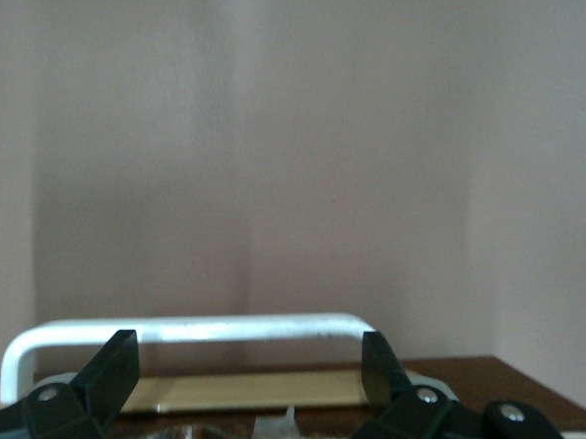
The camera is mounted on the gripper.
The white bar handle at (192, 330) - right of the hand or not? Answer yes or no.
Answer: No.
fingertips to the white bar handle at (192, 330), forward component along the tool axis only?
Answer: 1.2 centimeters along the approach axis.
